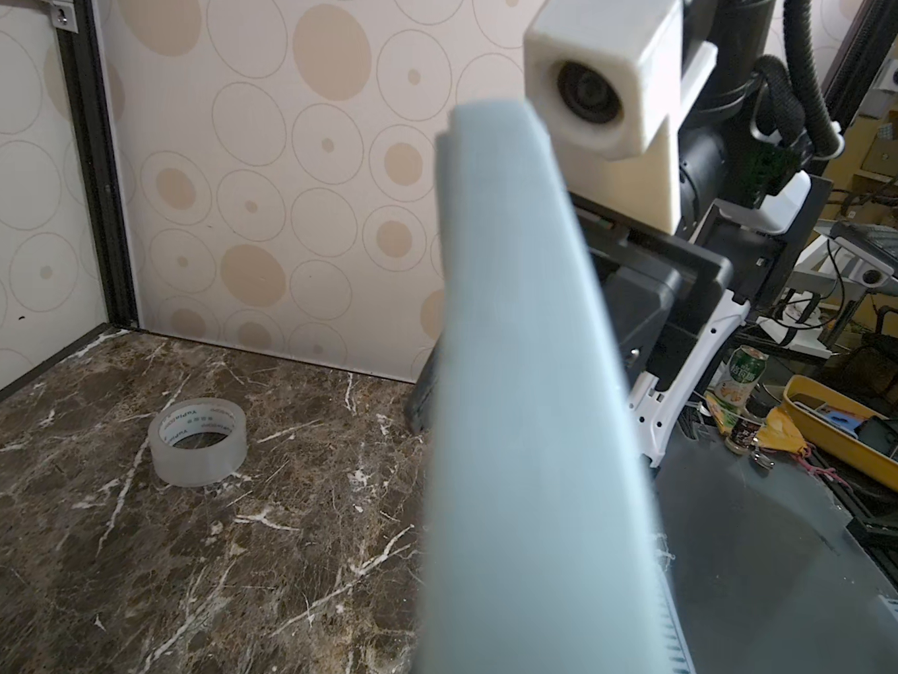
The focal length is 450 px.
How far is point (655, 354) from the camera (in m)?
0.19
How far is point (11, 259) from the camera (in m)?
0.56
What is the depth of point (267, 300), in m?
0.77
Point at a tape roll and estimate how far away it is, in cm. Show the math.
Position in the image: (204, 415)
Opposite edges: (193, 399), (204, 484)
Size in pixels = sqrt((204 - 193)^2 + (484 - 399)^2) = 86 px
Physical size: about 10.4 cm
Distance from the camera = focal length * physical size / size in pixels = 450 * 10.4 / 86 = 54.4 cm
